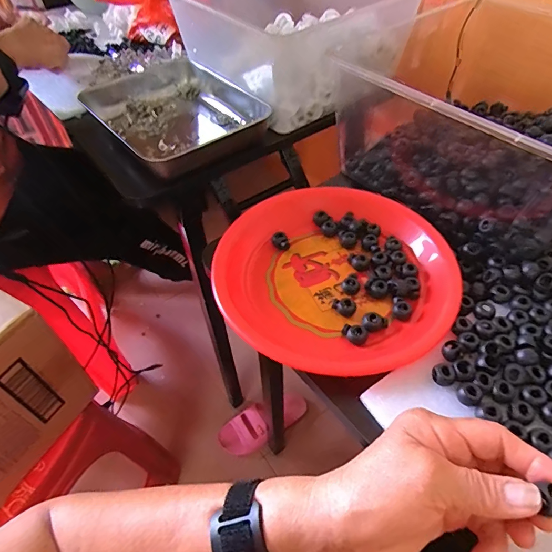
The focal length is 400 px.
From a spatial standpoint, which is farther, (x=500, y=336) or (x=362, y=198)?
(x=362, y=198)

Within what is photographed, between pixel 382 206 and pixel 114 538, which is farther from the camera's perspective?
pixel 382 206

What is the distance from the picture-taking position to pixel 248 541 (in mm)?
245

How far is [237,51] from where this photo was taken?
0.650 meters

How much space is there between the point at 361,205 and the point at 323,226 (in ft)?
0.178

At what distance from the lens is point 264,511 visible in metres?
0.253

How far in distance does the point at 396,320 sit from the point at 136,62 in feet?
2.260

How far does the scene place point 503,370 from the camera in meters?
0.317

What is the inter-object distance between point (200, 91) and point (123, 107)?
13.6cm

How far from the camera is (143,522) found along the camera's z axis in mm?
277

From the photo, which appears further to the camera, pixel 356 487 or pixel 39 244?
pixel 39 244

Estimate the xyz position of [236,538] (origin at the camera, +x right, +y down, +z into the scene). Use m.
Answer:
(-0.024, 0.161, 0.248)

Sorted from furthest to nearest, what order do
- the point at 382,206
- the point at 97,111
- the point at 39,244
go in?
the point at 39,244
the point at 97,111
the point at 382,206

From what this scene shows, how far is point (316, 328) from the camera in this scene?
372 millimetres

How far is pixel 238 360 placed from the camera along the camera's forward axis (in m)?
1.090

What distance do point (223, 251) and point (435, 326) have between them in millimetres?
211

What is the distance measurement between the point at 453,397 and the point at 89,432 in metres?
0.585

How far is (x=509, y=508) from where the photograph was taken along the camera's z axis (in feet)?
0.718

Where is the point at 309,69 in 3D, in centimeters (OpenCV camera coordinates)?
(4.7, -29.4, 57.2)

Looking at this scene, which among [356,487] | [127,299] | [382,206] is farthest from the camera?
[127,299]

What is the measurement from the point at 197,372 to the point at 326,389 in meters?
0.810

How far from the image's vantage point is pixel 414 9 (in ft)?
1.905

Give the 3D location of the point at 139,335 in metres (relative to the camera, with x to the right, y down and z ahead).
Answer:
(-0.411, 0.180, 1.211)
